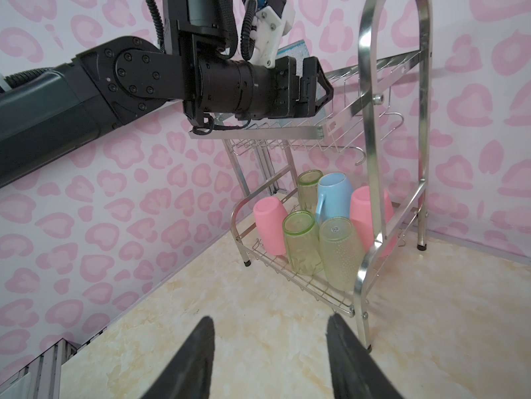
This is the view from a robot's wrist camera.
* **tool tip to the dotted green cup @ (341, 252) along axis:** 8.2 inches
* **the dotted green cup @ (341, 252) left/right from fingers:** Right by 4.5 inches
